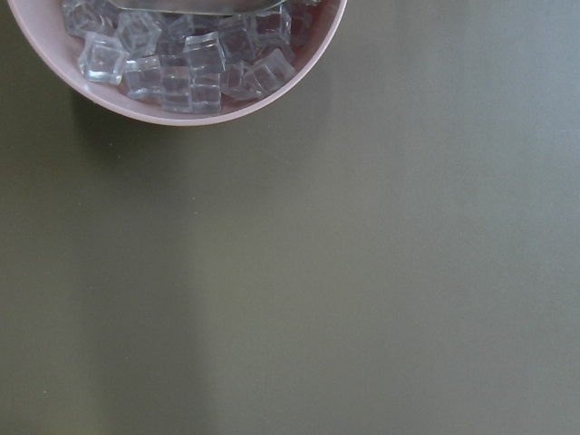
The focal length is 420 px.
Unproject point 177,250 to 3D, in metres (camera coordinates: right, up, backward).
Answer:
(-0.093, -0.028, -0.341)

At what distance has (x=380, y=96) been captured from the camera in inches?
13.62

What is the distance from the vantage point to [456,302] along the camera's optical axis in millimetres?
364

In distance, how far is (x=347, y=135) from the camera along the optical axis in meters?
0.346

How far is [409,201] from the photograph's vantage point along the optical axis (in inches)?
13.94

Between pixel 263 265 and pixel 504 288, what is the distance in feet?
0.694

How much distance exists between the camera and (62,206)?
0.332 meters

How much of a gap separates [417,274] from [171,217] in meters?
0.211

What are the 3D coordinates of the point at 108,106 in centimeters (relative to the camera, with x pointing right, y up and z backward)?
(-10.4, 6.3, -23.9)

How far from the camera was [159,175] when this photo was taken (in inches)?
13.23

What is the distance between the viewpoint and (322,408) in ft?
1.183

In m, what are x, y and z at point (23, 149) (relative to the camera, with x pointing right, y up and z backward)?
(-0.209, 0.052, -0.326)

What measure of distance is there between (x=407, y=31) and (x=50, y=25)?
26.1 cm

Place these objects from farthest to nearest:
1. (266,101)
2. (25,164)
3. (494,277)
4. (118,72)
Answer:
1. (494,277)
2. (25,164)
3. (118,72)
4. (266,101)

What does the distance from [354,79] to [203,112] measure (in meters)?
0.132

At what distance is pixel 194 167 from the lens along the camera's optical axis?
1.108 ft

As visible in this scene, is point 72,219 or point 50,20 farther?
point 72,219

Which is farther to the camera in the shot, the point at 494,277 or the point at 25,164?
the point at 494,277

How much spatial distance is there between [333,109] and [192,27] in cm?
12.6

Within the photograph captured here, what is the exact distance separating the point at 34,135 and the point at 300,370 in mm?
286

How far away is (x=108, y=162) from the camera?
0.332 meters

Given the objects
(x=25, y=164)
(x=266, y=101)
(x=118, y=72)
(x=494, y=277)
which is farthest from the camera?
(x=494, y=277)
